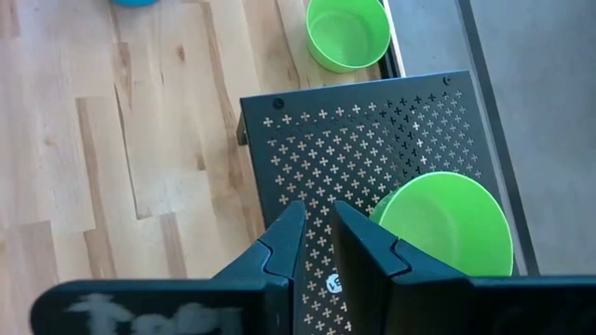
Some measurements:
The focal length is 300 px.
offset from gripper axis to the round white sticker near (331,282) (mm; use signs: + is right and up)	18, -120
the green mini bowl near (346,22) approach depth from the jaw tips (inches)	15.5
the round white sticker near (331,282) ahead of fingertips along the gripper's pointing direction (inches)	4.0
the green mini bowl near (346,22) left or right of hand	right
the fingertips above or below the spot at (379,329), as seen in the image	above
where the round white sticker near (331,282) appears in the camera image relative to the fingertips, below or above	below
